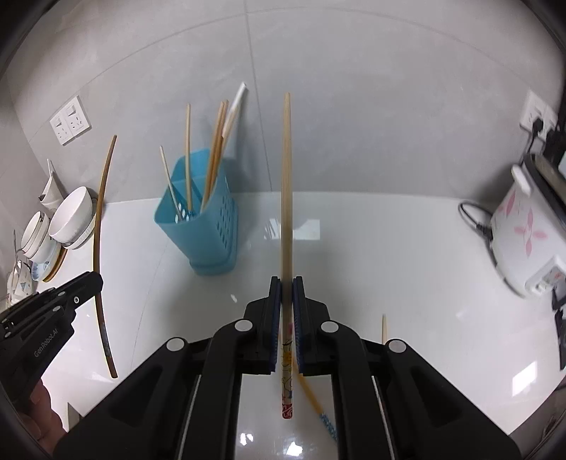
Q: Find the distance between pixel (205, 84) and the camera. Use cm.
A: 25.2
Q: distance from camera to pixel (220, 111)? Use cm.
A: 24.7
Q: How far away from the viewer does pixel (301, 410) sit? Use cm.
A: 20.2
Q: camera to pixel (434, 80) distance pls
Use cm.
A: 21.0
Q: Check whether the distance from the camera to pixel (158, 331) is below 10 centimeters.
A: Nope
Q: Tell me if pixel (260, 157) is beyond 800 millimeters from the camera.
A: Nope
